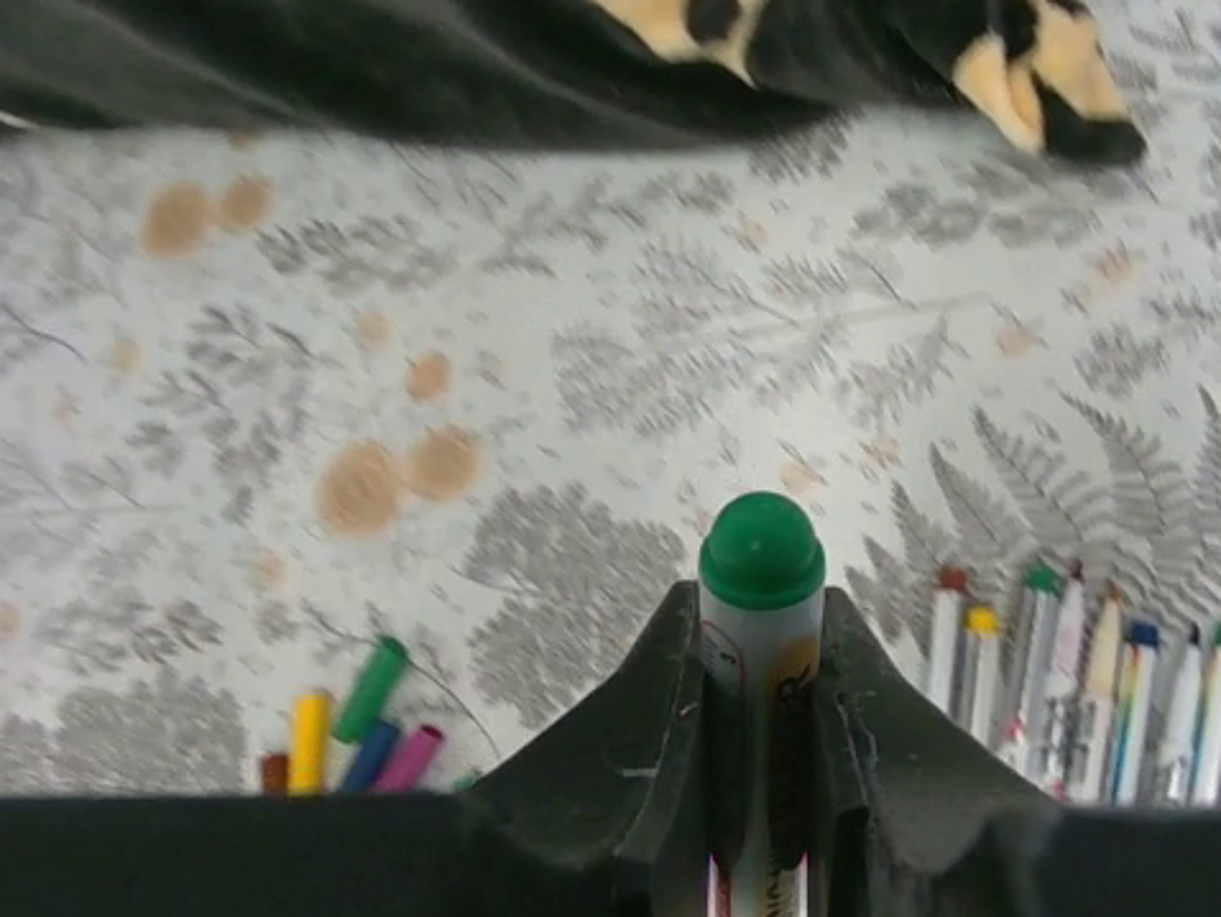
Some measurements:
The distance from the camera to the green cap at 762,555 comes out to 11.5 cm.
The breadth of the green cap at 762,555 is about 1.3 cm.
